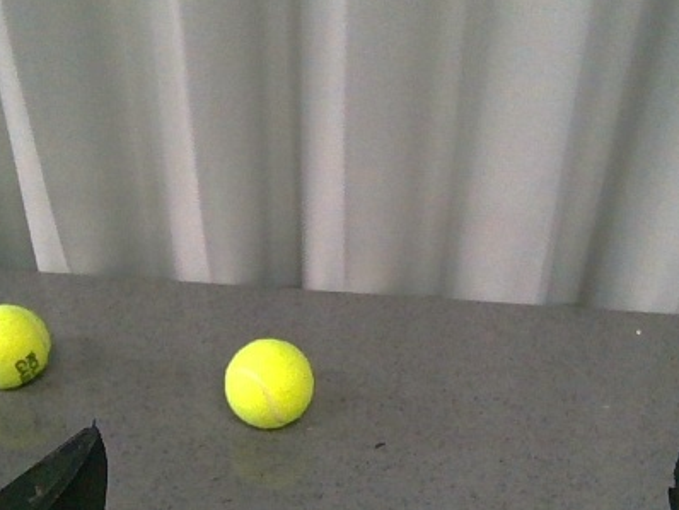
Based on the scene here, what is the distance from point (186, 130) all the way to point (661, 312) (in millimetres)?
514

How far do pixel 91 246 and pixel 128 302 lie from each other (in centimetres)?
9.1

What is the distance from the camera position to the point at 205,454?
0.494 meters

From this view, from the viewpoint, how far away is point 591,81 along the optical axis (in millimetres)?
614

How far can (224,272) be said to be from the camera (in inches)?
28.86

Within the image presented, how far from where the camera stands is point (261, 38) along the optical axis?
2.087ft

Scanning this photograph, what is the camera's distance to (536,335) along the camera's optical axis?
0.662m

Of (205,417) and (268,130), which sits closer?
(205,417)

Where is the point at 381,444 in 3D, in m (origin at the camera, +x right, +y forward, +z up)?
(0.032, 0.509, -0.144)

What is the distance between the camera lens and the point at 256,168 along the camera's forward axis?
2.285 feet

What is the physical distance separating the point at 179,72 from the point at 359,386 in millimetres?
321

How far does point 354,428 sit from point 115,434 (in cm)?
18.5

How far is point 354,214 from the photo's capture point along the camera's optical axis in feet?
2.222

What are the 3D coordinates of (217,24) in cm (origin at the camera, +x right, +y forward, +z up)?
(-10.8, 61.0, 20.3)

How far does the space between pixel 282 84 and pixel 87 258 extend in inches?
11.48

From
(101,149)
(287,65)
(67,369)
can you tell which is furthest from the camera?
(101,149)

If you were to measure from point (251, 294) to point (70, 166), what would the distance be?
8.84 inches

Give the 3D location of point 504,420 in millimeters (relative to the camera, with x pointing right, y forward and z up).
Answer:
(131, 539, -133)

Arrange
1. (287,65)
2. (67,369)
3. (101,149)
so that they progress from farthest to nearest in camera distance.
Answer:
(101,149) > (287,65) > (67,369)

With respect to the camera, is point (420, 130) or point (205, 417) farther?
point (420, 130)

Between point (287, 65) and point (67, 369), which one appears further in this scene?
point (287, 65)

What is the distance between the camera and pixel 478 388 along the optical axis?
579 mm

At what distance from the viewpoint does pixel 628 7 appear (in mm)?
603
